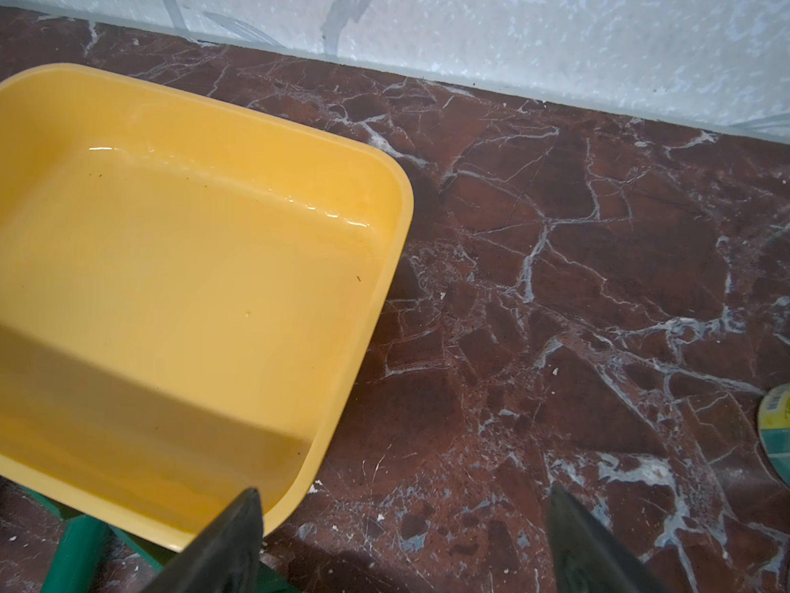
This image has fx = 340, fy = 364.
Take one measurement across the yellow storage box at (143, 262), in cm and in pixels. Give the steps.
Physical span ≈ 27.4 cm
Edge pixels: (69, 505), (195, 95)
Span in pixels = √((195 − 69)² + (505 − 95)²) = 429 px
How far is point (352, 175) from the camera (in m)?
0.279
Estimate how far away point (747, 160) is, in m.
0.341
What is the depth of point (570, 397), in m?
0.257
